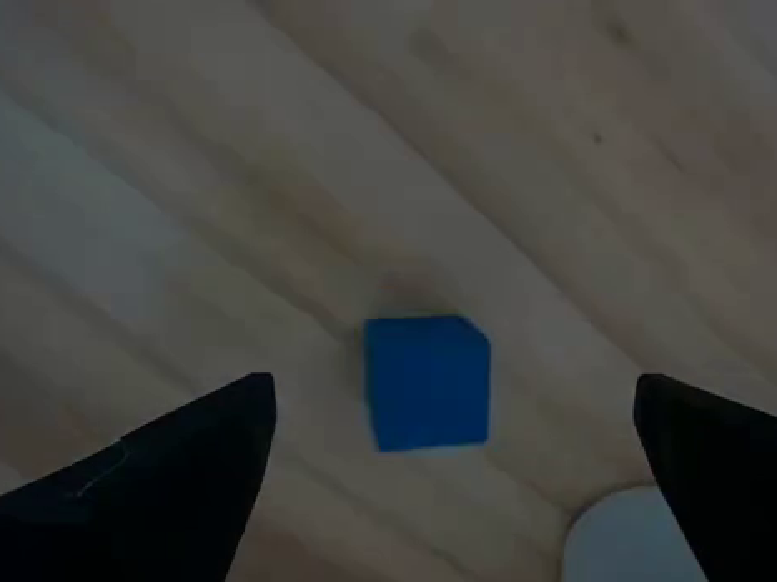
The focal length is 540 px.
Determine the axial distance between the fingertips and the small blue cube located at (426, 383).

About 1.1 inches, forward only.

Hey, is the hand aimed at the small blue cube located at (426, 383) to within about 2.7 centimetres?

yes

